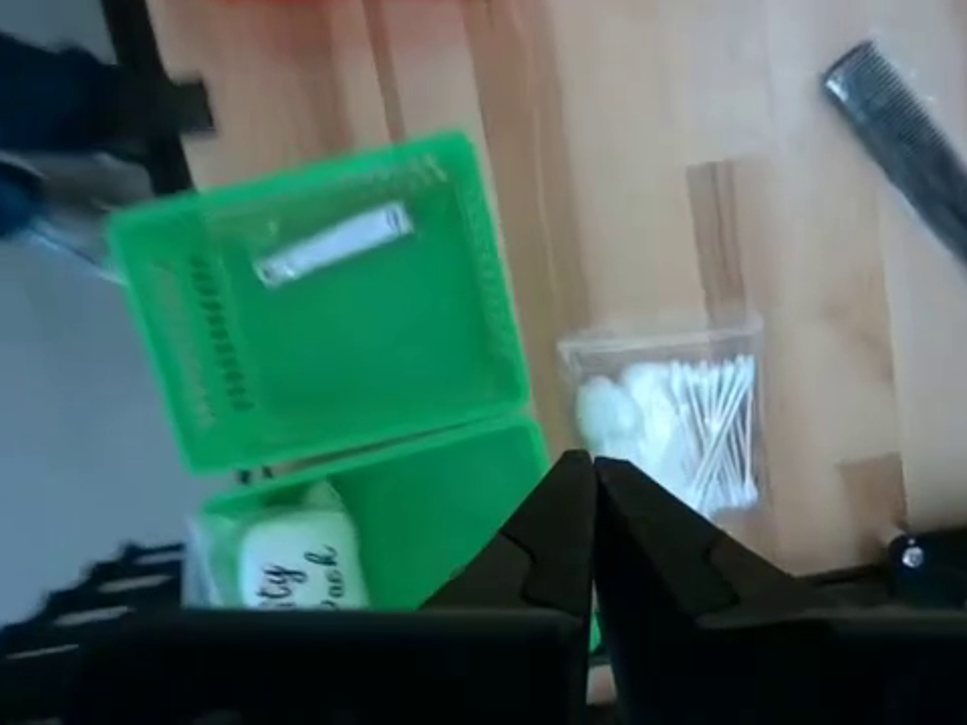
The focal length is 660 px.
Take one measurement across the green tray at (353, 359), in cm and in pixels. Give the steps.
Actual size: about 14.9 cm
Edges: (151, 350), (500, 267)
Size in pixels = sqrt((500 - 151)^2 + (350 - 267)^2) = 359 px
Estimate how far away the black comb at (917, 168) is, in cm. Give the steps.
Actual size: about 3.1 cm
Edges: (895, 187), (948, 144)
Size in pixels = sqrt((948 - 895)^2 + (187 - 144)^2) = 68 px
Distance from the camera = focal length * actual size / size in pixels = 660 * 3.1 / 68 = 30.1 cm
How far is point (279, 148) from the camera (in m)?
0.308
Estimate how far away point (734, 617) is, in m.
0.056
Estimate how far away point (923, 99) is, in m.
0.298
